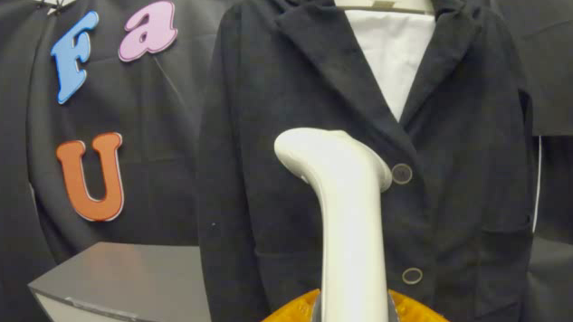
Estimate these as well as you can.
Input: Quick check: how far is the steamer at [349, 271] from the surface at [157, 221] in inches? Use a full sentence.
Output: A string stretched from the steamer at [349, 271] to the surface at [157, 221] would measure 32.8 inches.
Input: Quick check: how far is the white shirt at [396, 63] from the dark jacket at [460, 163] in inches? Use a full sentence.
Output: A string stretched from the white shirt at [396, 63] to the dark jacket at [460, 163] would measure 5.8 inches.
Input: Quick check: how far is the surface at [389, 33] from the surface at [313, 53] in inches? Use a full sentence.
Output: A string stretched from the surface at [389, 33] to the surface at [313, 53] would measure 3.9 inches.
